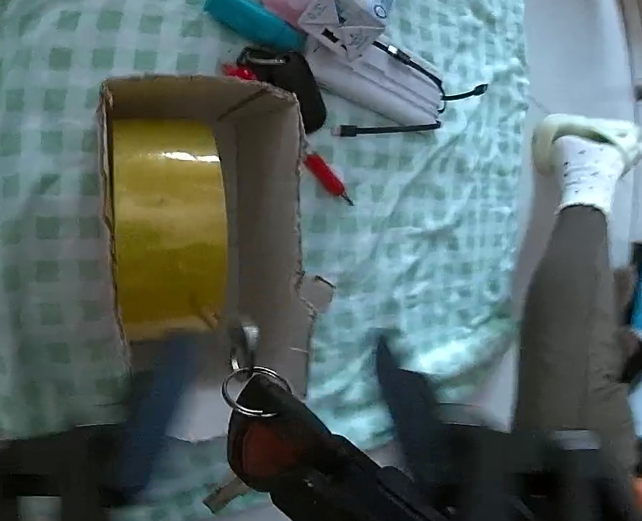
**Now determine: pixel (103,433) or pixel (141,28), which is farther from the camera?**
Pixel (141,28).

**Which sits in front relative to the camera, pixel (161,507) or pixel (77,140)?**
Pixel (77,140).

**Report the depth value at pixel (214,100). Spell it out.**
Eighteen centimetres.

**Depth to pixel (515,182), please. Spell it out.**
Forty-six centimetres.

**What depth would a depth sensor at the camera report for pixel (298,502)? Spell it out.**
Nine centimetres.

